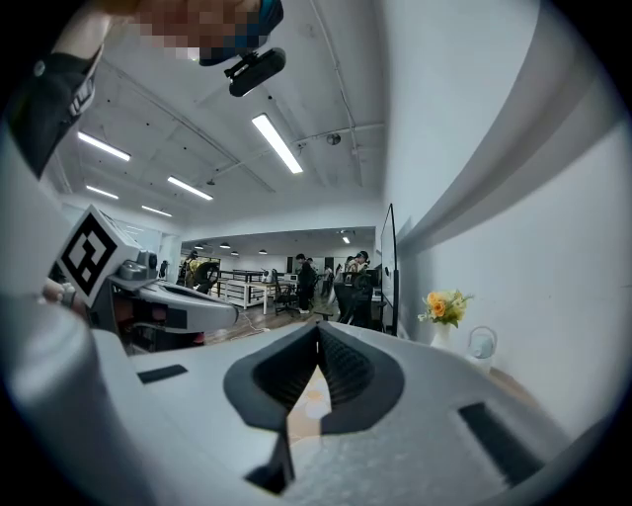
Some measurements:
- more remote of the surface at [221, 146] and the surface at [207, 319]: The surface at [221, 146].
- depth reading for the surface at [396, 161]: 5 feet.
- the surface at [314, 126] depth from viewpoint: 6 feet.
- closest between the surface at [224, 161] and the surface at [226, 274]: The surface at [224, 161].
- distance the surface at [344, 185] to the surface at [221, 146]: 9 feet.
